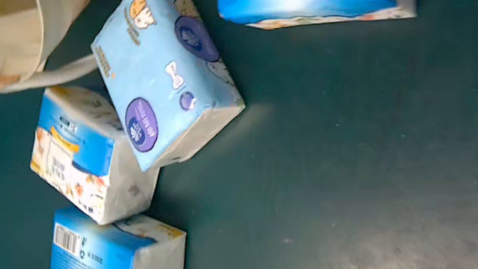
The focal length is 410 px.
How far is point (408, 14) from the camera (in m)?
0.28
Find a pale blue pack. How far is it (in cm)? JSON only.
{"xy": [166, 76], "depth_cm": 35.1}
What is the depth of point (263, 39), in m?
0.36
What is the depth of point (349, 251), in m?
0.32
